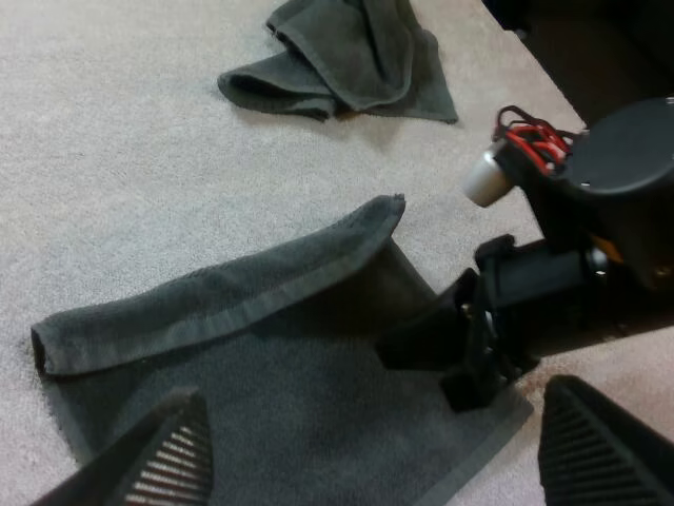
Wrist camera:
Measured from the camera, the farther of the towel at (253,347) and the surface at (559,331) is the towel at (253,347).
